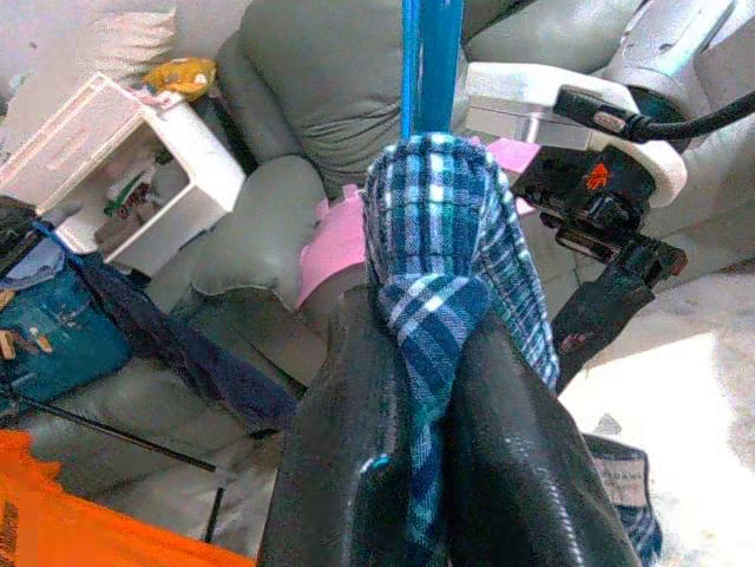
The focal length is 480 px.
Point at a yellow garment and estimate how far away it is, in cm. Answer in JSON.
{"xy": [190, 76], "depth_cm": 126.4}
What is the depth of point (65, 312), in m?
1.03
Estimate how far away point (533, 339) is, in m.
0.12
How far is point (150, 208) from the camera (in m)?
1.10
